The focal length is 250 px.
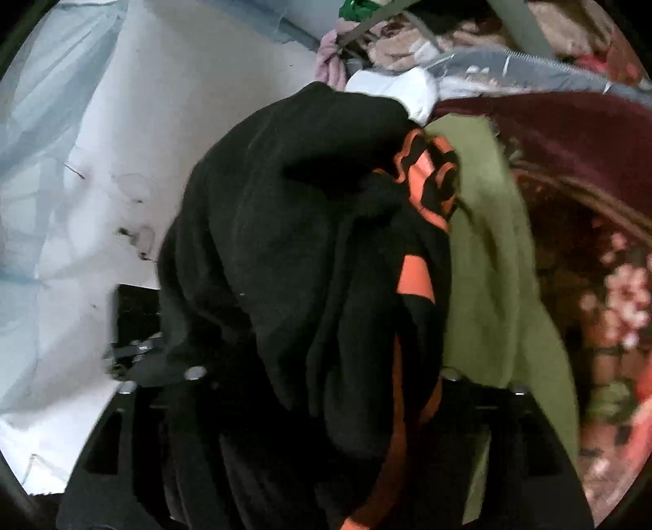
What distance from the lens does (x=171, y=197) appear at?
0.97 meters

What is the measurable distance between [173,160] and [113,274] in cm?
81.6

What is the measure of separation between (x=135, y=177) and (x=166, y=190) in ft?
0.59

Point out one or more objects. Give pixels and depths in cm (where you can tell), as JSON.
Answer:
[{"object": "white wall", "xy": [143, 102], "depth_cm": 66.5}, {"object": "folded green garment", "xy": [497, 261]}, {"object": "maroon floral blanket", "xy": [591, 228]}]

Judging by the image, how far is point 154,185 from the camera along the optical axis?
0.91 metres

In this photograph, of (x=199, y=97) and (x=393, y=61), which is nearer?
(x=393, y=61)

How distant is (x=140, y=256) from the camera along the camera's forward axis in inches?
42.68

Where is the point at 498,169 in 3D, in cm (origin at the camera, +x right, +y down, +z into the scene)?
(10.9, -6.0, 12.2)

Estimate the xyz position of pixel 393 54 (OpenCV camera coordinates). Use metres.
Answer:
(0.134, -0.421, 0.354)

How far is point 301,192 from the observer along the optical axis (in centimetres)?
9.1

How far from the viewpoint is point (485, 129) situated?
0.464 ft

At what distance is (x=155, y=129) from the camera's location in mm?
758

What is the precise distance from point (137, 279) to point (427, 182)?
1.57 m

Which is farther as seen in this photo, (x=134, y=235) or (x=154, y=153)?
(x=134, y=235)

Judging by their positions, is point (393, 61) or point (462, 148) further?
point (393, 61)

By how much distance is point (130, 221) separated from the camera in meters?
0.96

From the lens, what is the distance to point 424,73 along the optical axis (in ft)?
0.93

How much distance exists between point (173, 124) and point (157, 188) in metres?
0.31
